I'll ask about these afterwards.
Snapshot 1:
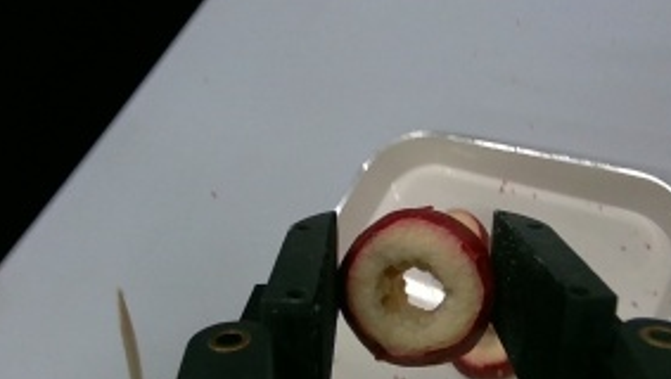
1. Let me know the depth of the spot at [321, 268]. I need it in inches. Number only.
3.2
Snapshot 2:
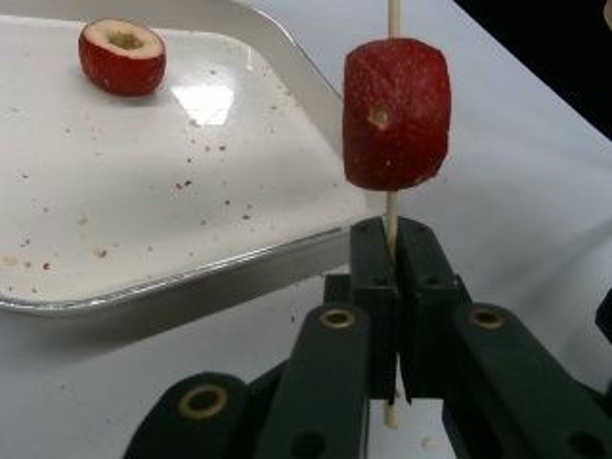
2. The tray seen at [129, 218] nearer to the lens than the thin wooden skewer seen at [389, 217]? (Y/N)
N
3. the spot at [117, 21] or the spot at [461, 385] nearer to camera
spot at [461, 385]
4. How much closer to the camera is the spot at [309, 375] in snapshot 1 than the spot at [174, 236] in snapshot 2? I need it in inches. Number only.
2.6
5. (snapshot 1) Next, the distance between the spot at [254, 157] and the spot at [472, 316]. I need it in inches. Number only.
11.5
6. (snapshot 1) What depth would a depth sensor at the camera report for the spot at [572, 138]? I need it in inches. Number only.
8.7
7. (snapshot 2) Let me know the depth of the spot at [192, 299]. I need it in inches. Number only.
5.0
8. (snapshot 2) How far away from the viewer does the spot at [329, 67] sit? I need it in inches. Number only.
10.0
